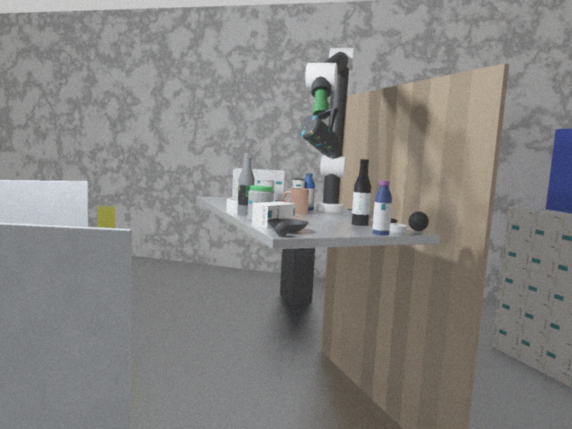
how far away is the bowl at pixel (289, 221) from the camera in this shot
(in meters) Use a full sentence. Seen from the camera, the bowl at pixel (289, 221) lies at a depth of 1.45 metres.
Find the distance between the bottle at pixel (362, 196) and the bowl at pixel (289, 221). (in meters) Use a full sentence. The real-world distance between the bottle at pixel (362, 196) and the bowl at pixel (289, 221) is approximately 0.29 metres.
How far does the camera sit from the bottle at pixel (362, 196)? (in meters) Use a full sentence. The estimated depth of the bottle at pixel (362, 196) from the camera is 1.57 metres.
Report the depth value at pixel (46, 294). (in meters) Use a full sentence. The camera's distance to pixel (46, 294) comes out to 0.71 metres.
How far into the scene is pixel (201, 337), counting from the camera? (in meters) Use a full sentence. The z-distance from the camera to pixel (201, 337) is 2.80 metres.
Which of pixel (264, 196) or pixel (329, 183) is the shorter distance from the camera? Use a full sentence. Pixel (264, 196) and pixel (329, 183) differ in depth, and the closer of them is pixel (264, 196).
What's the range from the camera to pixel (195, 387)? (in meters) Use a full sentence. Pixel (195, 387) lies at roughly 2.21 metres from the camera.
